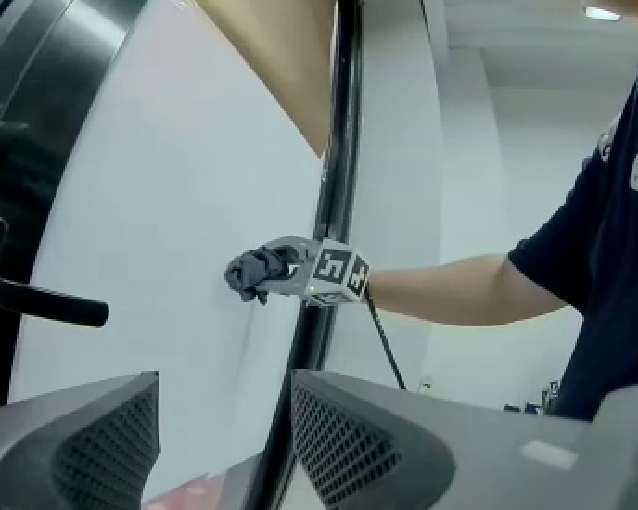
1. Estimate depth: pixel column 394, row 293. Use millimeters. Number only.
488
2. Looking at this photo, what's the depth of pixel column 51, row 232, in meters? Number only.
0.185
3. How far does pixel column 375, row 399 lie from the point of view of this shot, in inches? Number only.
2.8
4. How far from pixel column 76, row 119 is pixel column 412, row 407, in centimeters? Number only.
33.1
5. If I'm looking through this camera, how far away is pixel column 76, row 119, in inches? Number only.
7.4
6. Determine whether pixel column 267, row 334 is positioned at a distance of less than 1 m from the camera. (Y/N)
Y
